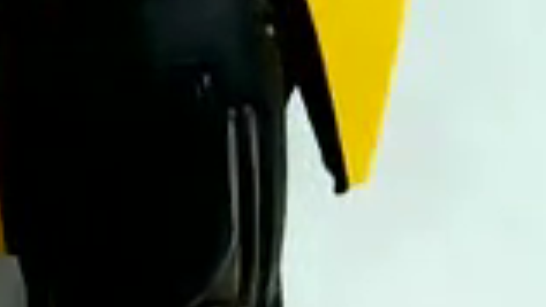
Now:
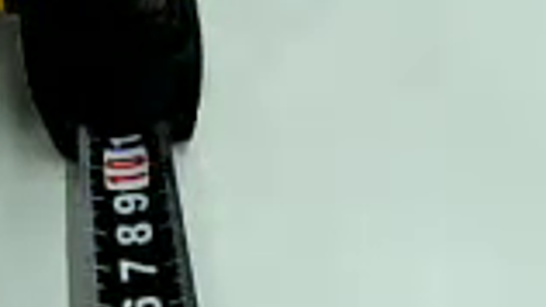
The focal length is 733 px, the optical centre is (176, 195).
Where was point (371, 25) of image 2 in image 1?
[474, 232]
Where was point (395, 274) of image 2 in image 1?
out of view
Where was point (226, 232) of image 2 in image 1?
out of view
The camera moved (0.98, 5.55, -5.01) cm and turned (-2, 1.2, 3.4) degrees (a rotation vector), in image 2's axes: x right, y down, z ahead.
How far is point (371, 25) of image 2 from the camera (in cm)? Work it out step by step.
Match in image 1: (474, 232)
Lens distortion: too large to triangulate
Depth: about 23.3 cm
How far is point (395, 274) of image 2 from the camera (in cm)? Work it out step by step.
Match in image 1: out of view, so can't triangulate
Depth: about 17.0 cm
